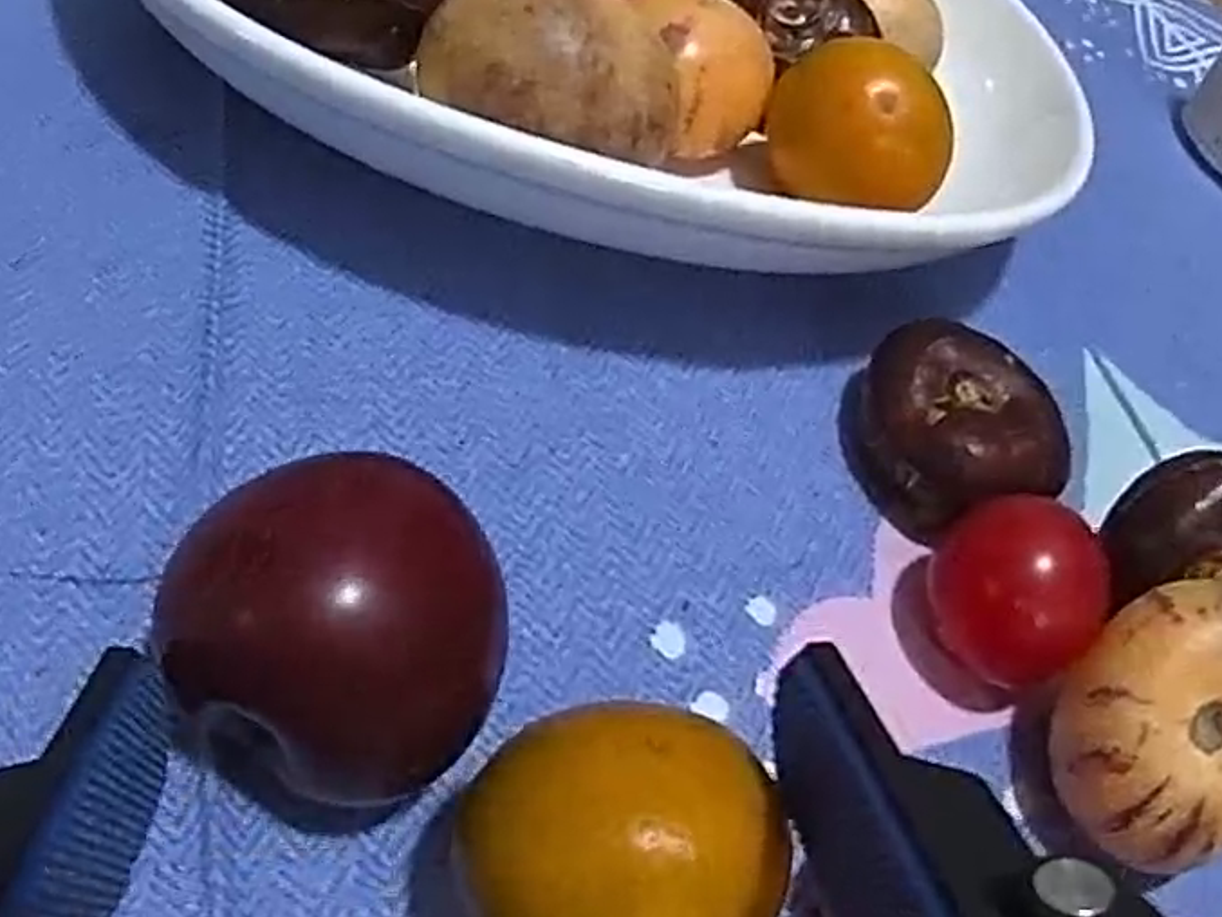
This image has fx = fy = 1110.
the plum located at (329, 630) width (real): 0.04m
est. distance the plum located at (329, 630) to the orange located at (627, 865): 0.04m
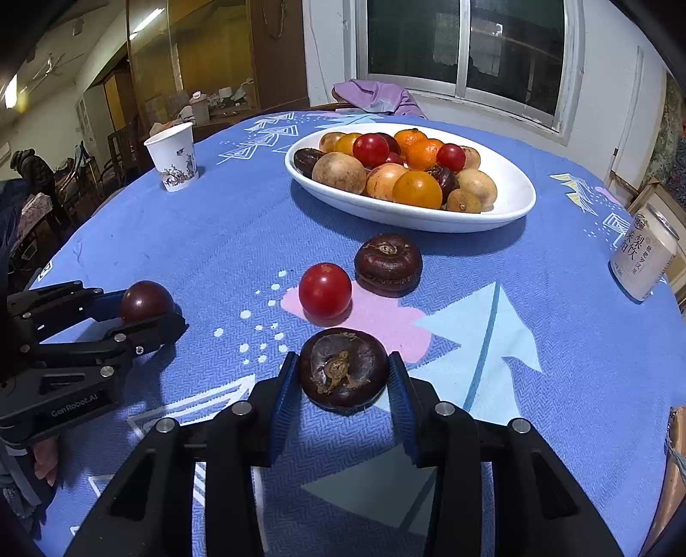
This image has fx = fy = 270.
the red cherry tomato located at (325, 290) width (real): 0.03m
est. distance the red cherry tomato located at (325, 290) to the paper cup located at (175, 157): 0.30m
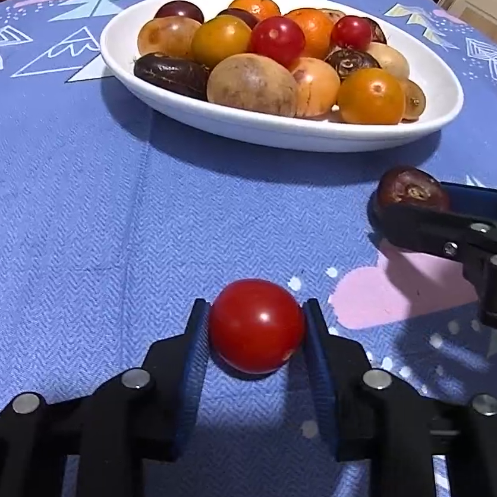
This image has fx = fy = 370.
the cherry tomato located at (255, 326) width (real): 0.03m
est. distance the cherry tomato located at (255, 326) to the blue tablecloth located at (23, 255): 0.11m
